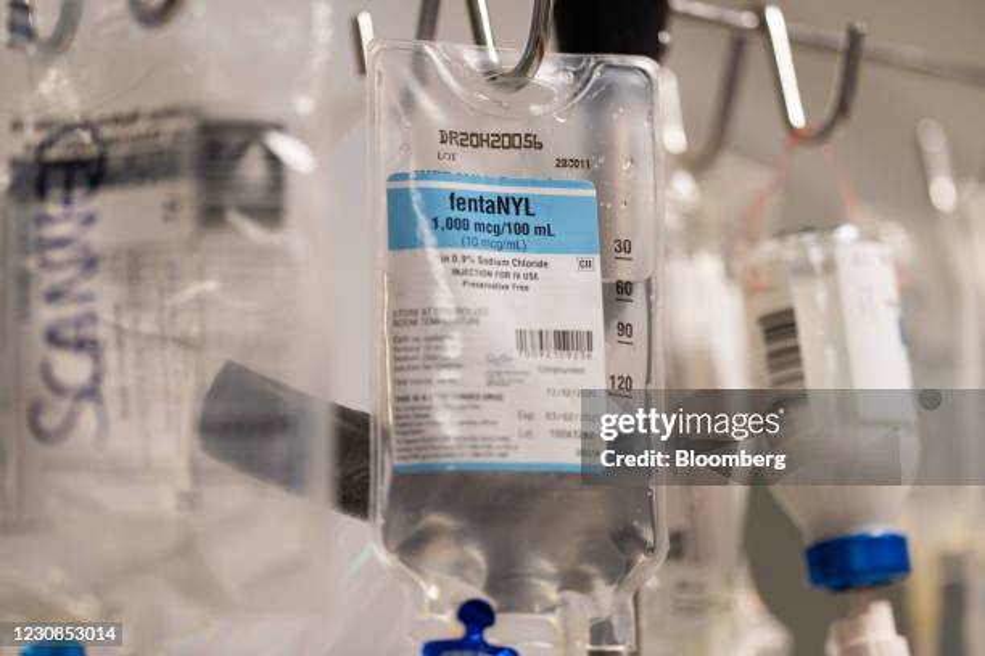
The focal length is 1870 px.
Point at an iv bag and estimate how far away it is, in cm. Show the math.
Position in the image: (514, 327)
Edges: (509, 57), (519, 645)
Apparent size = √((519 − 509)² + (645 − 57)²) = 588 px
True size ≈ 15.5 cm
Distance = focal length × true size / apparent size = 1870 × 15.5 / 588 = 49.3 cm
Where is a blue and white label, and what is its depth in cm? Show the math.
Position in the image: (490, 320)
Edges: (490, 468), (493, 179)
Apparent size = √((493 − 490)² + (468 − 179)²) = 289 px
True size ≈ 7.5 cm
Distance = focal length × true size / apparent size = 1870 × 7.5 / 289 = 48.5 cm
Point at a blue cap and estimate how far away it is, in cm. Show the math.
Position in the image: (858, 561)
Edges: (808, 566), (908, 555)
Apparent size = √((908 − 808)² + (566 − 555)²) = 101 px
True size ≈ 3.1 cm
Distance = focal length × true size / apparent size = 1870 × 3.1 / 101 = 57.4 cm
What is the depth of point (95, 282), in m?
0.60
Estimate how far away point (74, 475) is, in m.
0.59
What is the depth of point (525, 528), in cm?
48.8
